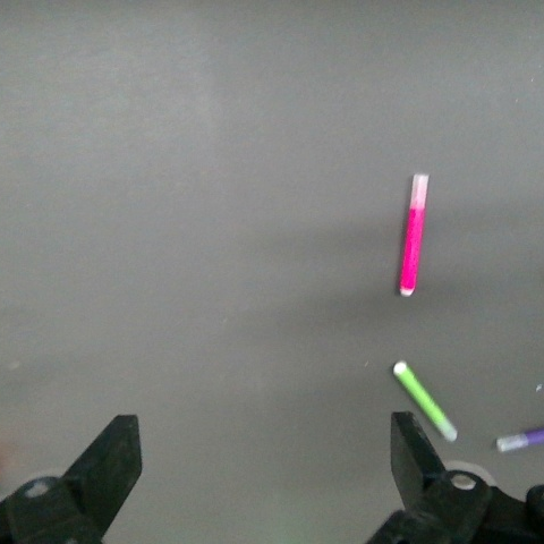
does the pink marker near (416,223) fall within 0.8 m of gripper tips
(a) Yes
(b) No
a
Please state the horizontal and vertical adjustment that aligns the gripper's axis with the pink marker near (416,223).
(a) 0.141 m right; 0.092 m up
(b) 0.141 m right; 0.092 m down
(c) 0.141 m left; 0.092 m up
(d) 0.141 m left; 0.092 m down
a
